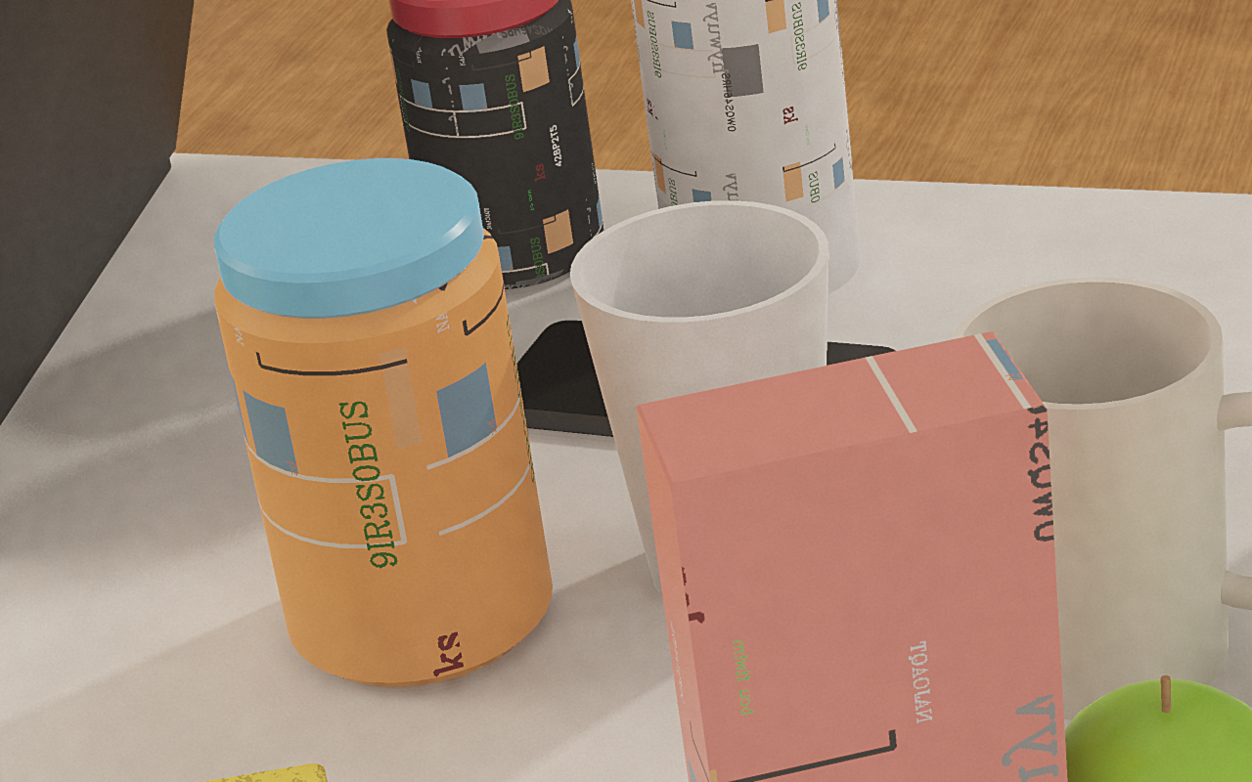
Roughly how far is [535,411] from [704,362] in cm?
18.1

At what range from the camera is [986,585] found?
2.177ft

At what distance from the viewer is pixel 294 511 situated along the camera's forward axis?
0.845m

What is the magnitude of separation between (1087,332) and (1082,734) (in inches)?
6.16

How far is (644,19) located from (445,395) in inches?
9.76

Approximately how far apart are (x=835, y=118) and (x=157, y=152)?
0.328 m

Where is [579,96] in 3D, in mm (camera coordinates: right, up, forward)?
(-18, 115, 1083)

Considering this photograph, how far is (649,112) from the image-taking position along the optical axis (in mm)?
1046

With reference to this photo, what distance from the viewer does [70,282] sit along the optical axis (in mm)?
1110

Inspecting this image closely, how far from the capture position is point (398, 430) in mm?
822

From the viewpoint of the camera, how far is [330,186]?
0.852 metres

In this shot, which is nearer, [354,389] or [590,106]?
[354,389]

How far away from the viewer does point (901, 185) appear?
114.0 cm

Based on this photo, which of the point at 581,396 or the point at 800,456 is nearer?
the point at 800,456

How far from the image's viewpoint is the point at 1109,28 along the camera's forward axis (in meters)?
3.112

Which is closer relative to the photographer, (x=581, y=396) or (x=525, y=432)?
(x=525, y=432)

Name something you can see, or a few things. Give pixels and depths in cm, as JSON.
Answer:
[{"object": "jar", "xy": [383, 419], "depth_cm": 82.0}]

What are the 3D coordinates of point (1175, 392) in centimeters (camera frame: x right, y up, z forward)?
(15.1, 0.0, 76.7)
